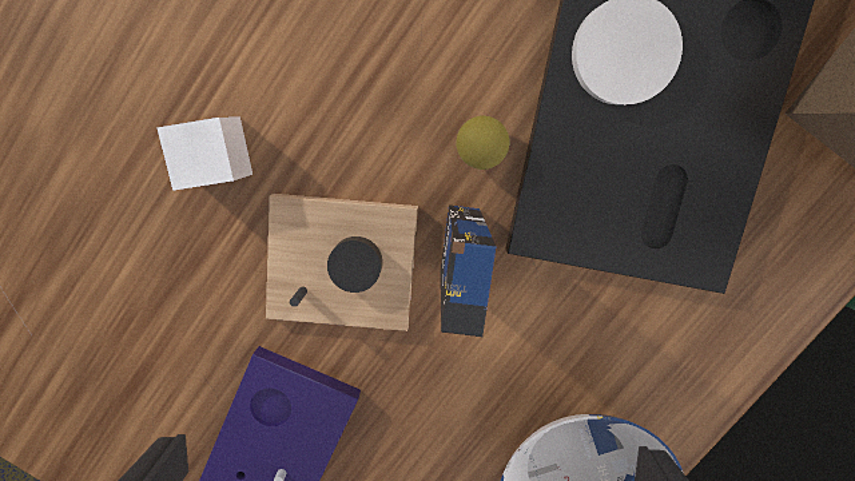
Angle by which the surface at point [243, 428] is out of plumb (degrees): 90 deg
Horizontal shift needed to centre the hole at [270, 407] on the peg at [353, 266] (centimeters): 9.2 cm
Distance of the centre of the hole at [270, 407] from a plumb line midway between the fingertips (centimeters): 11.9 cm
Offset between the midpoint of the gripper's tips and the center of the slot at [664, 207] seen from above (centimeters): 11.7 cm
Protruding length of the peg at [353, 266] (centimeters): 1.0 cm
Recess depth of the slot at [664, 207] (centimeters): 0.4 cm
